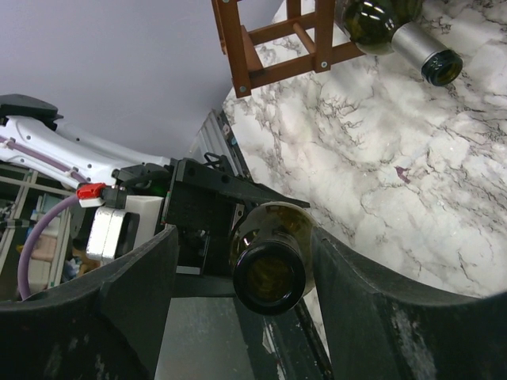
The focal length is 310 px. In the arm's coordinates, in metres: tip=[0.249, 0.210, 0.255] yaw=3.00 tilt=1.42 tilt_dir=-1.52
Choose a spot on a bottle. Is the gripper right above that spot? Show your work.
Bottle: at (381, 27)
Spot straight below the gripper: (262, 237)
Gap right in the image ≈ 0.034 m
Gap up in the image ≈ 0.234 m
Image right, in the arm's axes = (cos(yaw), sin(yaw)) = (cos(3.00), sin(3.00)) = (-0.990, 0.141)
Image up, in the arm's axes = (-sin(yaw), cos(yaw)) = (-0.141, -0.990)
Move = gap right · image right + gap up · image up = 0.034 · (-0.990, 0.141) + 0.234 · (-0.141, -0.990) = (-0.067, -0.227) m
Goal = tip + move = (0.249, 0.210) + (-0.067, -0.227) = (0.182, -0.017) m
Distance to move = √((-0.067)² + (-0.227)²) = 0.237 m
Lined up (within 0.02 m)? 0.237 ≥ 0.02, so no
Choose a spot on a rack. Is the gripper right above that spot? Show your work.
Rack: at (238, 43)
Spot straight below the gripper: (262, 237)
Gap right in the image ≈ -0.077 m
Gap up in the image ≈ 0.247 m
Image right, in the arm's axes = (cos(yaw), sin(yaw)) = (cos(3.00), sin(3.00)) = (-0.990, 0.141)
Image up, in the arm's axes = (-sin(yaw), cos(yaw)) = (-0.141, -0.990)
Move = gap right · image right + gap up · image up = -0.077 · (-0.990, 0.141) + 0.247 · (-0.141, -0.990) = (0.041, -0.255) m
Goal = tip + move = (0.249, 0.210) + (0.041, -0.255) = (0.290, -0.045) m
Distance to move = √(0.041² + (-0.255)²) = 0.258 m
Lined up (within 0.02 m)? 0.258 ≥ 0.02, so no
